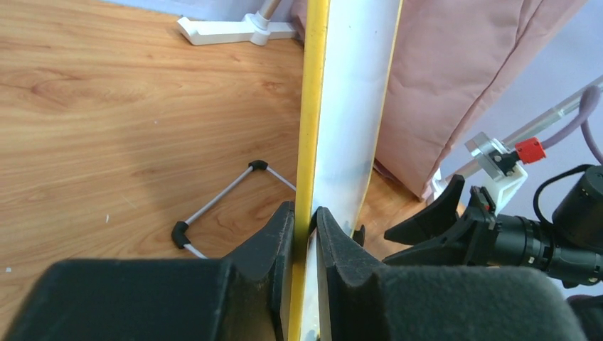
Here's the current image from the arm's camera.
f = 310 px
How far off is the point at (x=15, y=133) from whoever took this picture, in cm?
24.0 centimeters
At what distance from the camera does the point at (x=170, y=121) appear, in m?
0.342 meters
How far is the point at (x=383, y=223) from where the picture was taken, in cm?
47.8 centimeters
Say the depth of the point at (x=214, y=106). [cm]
40.1 centimeters
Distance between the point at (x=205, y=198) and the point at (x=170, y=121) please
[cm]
10.3 centimeters
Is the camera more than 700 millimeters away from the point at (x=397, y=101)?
No
